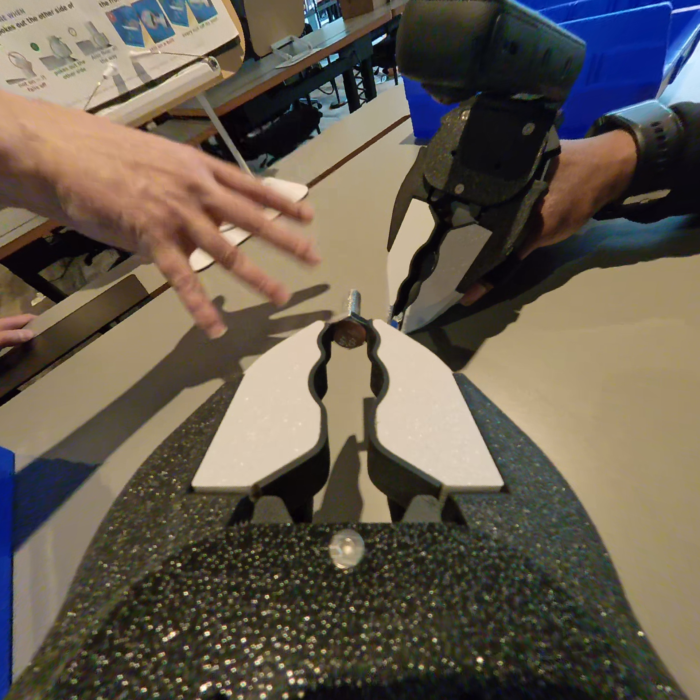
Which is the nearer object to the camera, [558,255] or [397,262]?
[397,262]

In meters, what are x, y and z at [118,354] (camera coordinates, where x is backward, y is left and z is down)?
(-0.337, 0.266, 0.005)

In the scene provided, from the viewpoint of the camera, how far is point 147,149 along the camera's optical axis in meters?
0.19

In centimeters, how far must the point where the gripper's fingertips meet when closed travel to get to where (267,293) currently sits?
10.3

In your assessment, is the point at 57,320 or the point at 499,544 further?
the point at 57,320

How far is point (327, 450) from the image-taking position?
0.248 ft

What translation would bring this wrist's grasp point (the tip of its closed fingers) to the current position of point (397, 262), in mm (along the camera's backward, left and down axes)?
(-77, -36, -56)

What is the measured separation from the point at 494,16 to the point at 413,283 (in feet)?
0.47

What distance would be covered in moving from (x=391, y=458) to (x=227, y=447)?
0.130ft

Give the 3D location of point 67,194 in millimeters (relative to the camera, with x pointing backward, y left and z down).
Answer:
(-175, 168, -92)

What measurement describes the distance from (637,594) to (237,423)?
0.598ft

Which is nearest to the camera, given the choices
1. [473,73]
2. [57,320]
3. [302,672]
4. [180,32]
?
[302,672]

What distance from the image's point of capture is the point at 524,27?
0.362ft

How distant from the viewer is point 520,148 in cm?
16.4

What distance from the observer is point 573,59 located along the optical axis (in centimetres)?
14.5

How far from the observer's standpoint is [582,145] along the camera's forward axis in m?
0.19

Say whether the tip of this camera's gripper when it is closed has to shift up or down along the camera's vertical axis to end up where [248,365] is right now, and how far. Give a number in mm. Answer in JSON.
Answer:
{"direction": "down", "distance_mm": 24}

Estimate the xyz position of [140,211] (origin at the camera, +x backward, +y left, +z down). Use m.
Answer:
(-0.186, 0.133, -0.088)

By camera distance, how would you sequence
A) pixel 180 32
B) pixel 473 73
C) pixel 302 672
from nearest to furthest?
pixel 302 672, pixel 473 73, pixel 180 32

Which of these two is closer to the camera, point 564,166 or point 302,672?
point 302,672

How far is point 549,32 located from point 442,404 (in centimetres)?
16.2

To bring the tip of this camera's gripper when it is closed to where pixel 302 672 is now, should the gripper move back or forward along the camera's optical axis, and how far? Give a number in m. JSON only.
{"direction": "back", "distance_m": 0.106}

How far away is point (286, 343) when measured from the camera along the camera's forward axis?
110 millimetres

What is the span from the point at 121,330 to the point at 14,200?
0.710ft

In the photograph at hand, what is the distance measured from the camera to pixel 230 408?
82mm

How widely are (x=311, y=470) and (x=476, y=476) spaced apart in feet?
0.12

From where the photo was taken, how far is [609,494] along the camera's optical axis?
14.8 centimetres
